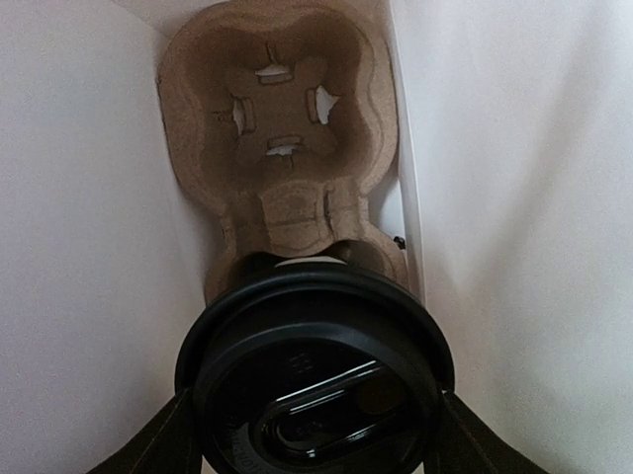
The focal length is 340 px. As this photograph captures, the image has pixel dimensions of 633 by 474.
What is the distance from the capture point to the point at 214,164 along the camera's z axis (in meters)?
0.182

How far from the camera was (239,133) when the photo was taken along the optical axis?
18.8 cm

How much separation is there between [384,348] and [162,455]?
0.059 metres

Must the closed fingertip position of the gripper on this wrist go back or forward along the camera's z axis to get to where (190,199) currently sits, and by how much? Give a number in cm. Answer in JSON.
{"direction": "forward", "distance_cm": 9.9}

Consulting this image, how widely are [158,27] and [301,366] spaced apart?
0.197 metres

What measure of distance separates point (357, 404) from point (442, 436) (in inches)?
0.98

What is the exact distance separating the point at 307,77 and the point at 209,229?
10.6cm

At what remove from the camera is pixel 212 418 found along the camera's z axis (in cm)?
8.1

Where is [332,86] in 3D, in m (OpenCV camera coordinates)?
(0.014, -0.082, 0.177)

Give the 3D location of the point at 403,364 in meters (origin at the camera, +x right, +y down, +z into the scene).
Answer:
(0.023, 0.032, 0.078)

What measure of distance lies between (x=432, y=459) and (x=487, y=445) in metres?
0.027

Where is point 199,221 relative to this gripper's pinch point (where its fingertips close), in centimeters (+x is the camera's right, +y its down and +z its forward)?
(-6.6, -6.0, 10.4)

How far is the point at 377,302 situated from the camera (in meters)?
0.089

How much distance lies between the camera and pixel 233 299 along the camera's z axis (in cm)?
8.9

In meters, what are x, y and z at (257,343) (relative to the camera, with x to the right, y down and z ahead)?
(-0.012, 0.026, 0.078)

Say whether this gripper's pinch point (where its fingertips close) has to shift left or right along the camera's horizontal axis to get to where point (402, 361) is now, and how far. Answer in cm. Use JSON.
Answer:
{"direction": "right", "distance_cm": 2.2}

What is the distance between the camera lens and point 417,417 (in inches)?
3.14

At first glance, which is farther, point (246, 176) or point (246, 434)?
point (246, 176)

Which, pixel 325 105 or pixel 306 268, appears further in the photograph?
pixel 325 105

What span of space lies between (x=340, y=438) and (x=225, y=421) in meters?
0.033

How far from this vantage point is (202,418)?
8.1cm

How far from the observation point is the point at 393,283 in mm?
91

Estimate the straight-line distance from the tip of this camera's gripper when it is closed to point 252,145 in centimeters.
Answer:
14.2

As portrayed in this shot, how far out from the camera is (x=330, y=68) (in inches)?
6.88
